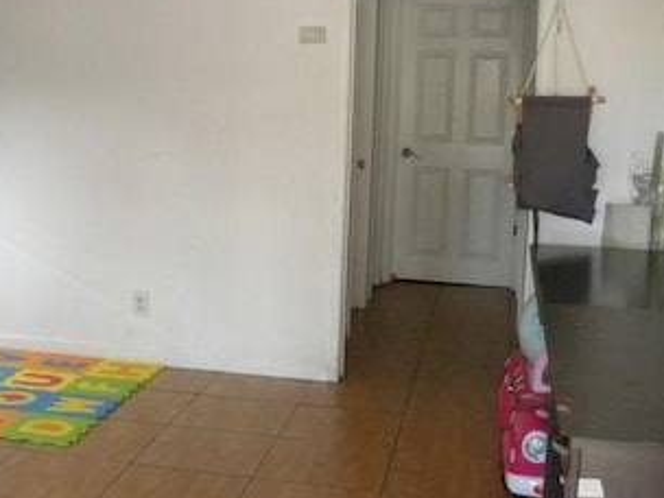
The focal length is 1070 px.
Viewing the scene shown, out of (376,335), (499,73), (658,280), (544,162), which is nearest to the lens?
(658,280)

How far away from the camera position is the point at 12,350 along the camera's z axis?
5198mm

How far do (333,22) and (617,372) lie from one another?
8.58ft

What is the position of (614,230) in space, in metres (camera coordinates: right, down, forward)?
(1.12, -0.08, 4.45)

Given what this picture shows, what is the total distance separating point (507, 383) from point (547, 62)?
146 cm

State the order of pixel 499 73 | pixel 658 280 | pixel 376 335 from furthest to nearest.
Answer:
pixel 499 73 > pixel 376 335 > pixel 658 280

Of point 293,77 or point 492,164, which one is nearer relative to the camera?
point 293,77

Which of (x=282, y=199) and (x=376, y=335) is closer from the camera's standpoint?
(x=282, y=199)

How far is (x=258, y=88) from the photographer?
15.9 ft

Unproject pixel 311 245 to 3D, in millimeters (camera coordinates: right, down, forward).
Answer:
(-99, -16, 4919)

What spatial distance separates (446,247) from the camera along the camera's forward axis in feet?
24.0

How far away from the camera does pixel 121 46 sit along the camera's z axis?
4.91 m

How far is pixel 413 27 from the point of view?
276 inches

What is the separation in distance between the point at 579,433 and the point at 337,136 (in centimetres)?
286

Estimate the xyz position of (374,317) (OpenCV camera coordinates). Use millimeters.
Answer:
(240, 399, 6325)

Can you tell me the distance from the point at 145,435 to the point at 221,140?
147 centimetres

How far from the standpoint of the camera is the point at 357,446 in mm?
4162

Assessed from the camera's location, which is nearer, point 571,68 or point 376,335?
point 571,68

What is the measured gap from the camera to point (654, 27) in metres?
4.58

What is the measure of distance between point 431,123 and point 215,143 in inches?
100

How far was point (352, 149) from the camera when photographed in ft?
16.8

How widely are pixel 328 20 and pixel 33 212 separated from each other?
172 centimetres

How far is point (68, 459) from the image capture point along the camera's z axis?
3.84 metres
